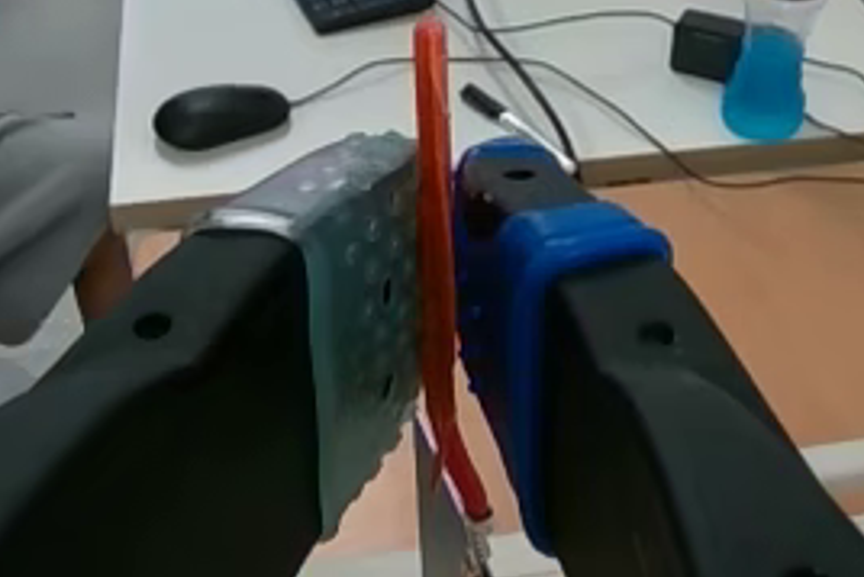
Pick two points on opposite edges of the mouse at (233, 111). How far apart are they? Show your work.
Actual span ≈ 10.1 cm
Opposite edges: (155, 131), (284, 99)
Span in pixels = √((284 - 155)² + (131 - 99)²) = 133 px
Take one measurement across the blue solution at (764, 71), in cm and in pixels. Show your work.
Actual span ≈ 9.2 cm
Opposite edges: (764, 27), (764, 140)
Span in pixels = 140 - 27 = 113 px
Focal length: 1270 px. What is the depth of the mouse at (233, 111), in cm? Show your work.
Distance = focal length · actual span / span in pixels = 1270 · 10.1 / 133 = 96.4 cm
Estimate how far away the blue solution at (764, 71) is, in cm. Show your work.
Distance = focal length · actual span / span in pixels = 1270 · 9.2 / 113 = 103.4 cm
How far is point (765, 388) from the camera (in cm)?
82.1
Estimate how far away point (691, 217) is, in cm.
95.4
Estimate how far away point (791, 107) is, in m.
1.021
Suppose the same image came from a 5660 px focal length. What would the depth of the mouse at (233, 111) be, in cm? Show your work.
Distance = focal length · actual span / span in pixels = 5660 · 10.1 / 133 = 429.8 cm
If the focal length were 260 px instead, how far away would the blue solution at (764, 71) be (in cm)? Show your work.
Distance = focal length · actual span / span in pixels = 260 · 9.2 / 113 = 21.2 cm
